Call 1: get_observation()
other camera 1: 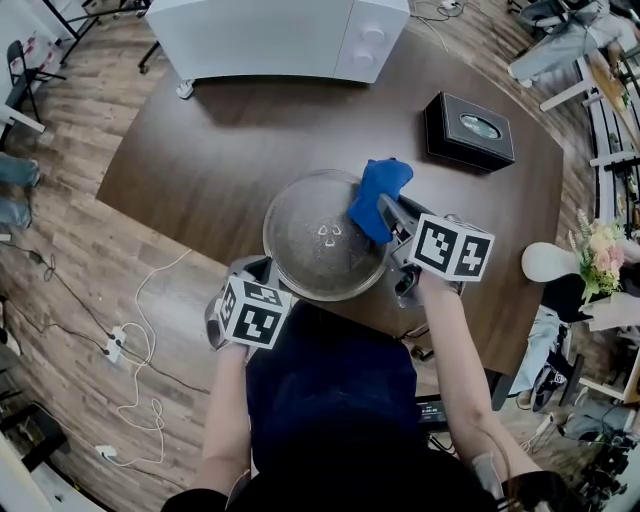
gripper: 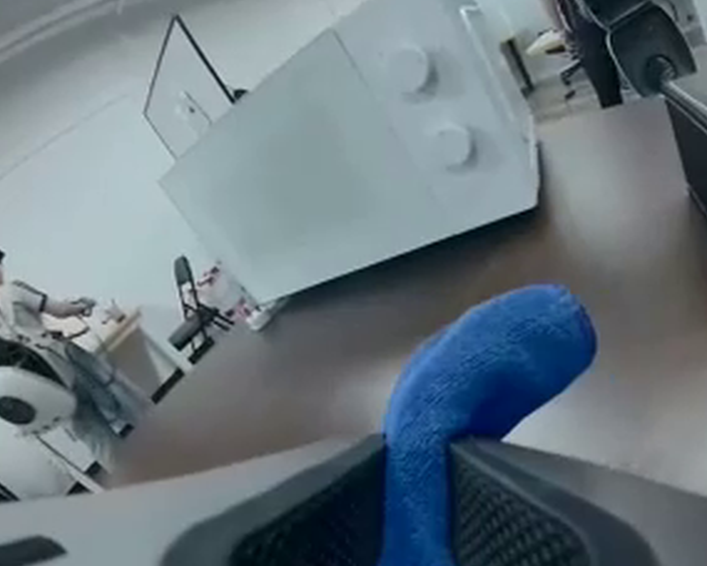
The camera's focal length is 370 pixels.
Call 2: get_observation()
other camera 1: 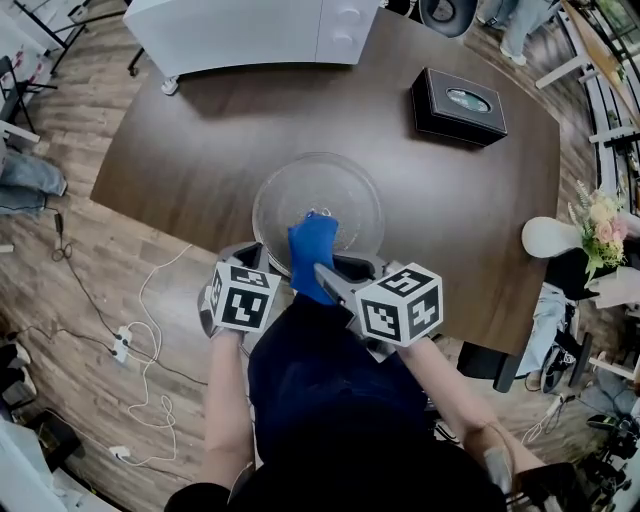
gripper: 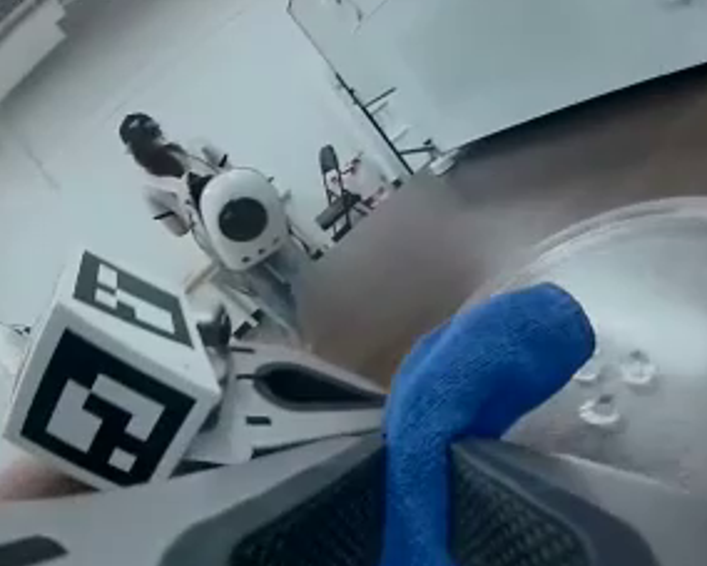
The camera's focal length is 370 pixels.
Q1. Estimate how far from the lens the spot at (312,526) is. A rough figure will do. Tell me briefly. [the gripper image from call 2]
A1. 77 mm, roughly.

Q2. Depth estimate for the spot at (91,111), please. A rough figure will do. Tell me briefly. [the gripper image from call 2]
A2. Somewhere near 2676 mm.

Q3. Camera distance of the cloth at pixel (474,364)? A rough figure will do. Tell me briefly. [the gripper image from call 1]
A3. Estimated at 104 mm.

